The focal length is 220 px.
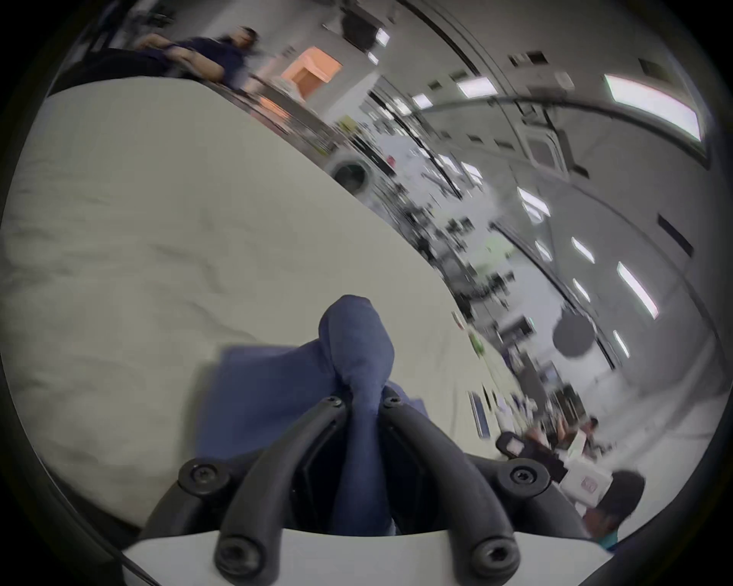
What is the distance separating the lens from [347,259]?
525mm

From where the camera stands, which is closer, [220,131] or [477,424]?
[220,131]

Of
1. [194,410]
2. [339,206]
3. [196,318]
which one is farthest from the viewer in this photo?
[339,206]

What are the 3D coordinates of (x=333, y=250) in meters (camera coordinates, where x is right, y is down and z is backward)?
(-0.077, -0.101, -0.496)

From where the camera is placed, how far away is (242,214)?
1.017 feet

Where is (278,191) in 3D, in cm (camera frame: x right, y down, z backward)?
(-21.3, -24.5, -45.6)

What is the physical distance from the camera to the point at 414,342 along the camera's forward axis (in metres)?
0.537

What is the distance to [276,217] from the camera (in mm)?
387

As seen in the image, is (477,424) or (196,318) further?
(477,424)

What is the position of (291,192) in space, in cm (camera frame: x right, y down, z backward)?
(-20.0, -26.9, -51.2)

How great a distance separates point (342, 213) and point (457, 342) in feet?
2.401

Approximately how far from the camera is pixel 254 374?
0.603ft

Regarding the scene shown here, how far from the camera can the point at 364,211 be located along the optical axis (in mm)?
1034

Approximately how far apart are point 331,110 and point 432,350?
715.8 cm

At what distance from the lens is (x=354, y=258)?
0.564 meters

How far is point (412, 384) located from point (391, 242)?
2.562 feet

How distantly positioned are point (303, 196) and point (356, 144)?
5.292ft

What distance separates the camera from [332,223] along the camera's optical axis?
599mm

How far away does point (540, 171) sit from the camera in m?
2.777

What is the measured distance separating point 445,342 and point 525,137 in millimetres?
4204

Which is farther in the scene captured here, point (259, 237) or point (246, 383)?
point (259, 237)

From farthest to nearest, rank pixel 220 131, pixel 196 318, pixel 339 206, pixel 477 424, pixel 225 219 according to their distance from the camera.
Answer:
pixel 339 206
pixel 477 424
pixel 220 131
pixel 225 219
pixel 196 318

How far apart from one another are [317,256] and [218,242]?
206mm
